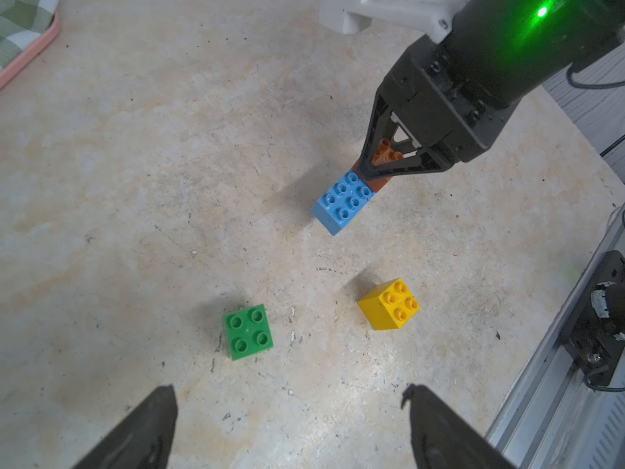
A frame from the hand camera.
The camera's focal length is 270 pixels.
Would the part of the pink tray at <6, 78> be in the half of this photo touching the neighbouring image if the neighbour went on the right? Return JSON.
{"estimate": "no"}
Gripper shoves the glossy yellow brick at <389, 304> sideways, camera view: which way does it go, right or left? Return JSON.
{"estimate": "right"}
In image pixel coordinates, with x growing rightward, does the glossy yellow brick at <389, 304> have a smaller x value than the green brick at <248, 332>? Return JSON.
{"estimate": "no"}
